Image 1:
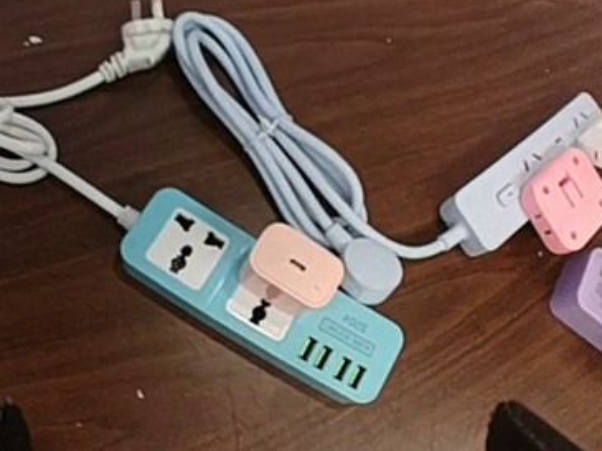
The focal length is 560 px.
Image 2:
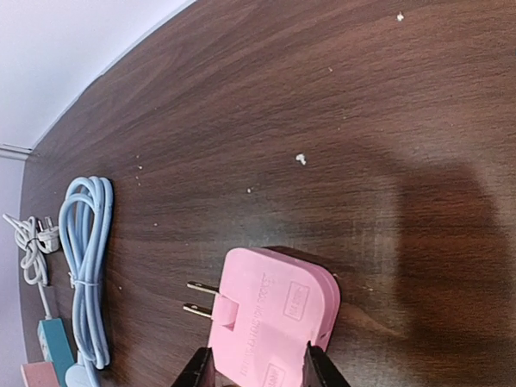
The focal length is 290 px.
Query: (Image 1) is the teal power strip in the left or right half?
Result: left
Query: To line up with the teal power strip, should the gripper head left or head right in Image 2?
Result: left
